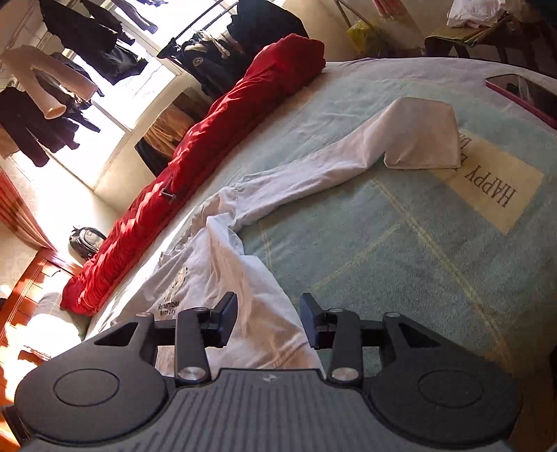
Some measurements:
If you measured from the camera, would the point at [218, 337] or the point at [394, 149] be closer? Return JSON.
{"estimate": "point at [218, 337]"}

Find the distance between the point at [318, 253] and the camera. (in metres) Return JSON.
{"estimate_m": 0.263}

Identify the one closer to the camera: the point at [169, 288] or the point at [122, 161]. Return JSON.
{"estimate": "point at [169, 288]"}

The point at [122, 161] and the point at [218, 337]: distance? (in metres) Return JSON.
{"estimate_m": 2.769}

camera to the point at [140, 153] distance pls
(in metres) Return JSON.
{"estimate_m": 1.746}

